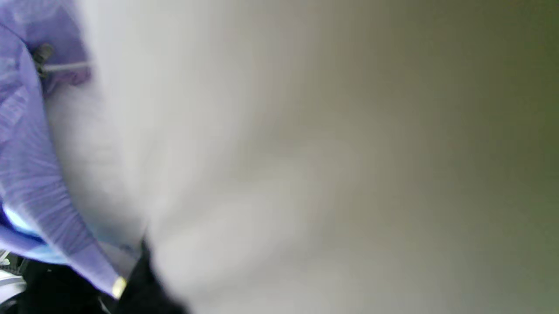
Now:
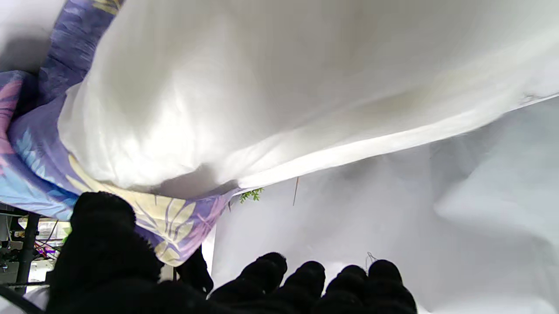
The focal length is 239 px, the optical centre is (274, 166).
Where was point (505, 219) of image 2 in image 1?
out of view
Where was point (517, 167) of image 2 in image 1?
out of view
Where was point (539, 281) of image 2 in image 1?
out of view
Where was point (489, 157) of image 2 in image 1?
out of view
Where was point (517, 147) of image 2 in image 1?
out of view
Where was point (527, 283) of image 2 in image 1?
out of view
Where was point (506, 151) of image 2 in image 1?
out of view
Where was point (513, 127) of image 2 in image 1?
out of view
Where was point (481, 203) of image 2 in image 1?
out of view
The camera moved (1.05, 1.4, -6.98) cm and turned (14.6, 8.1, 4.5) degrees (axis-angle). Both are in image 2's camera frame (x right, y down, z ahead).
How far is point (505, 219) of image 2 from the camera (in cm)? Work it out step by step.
Same point in image 1: out of view, so can't triangulate
Depth ≈ 49.4 cm
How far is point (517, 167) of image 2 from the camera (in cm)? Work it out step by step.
Same point in image 1: out of view, so can't triangulate
Depth ≈ 48.8 cm
